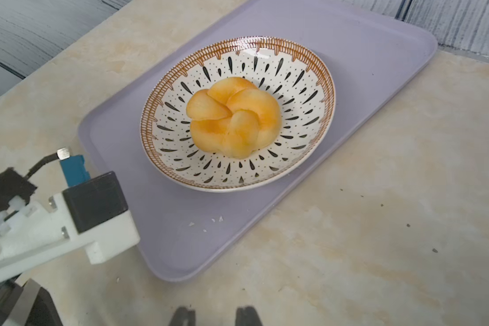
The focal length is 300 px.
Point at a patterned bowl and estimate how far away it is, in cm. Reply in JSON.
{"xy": [285, 70], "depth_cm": 33.3}
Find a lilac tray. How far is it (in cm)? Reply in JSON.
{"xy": [374, 51], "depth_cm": 33.9}
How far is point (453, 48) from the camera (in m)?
0.336
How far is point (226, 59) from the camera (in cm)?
36.3
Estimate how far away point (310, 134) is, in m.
0.270
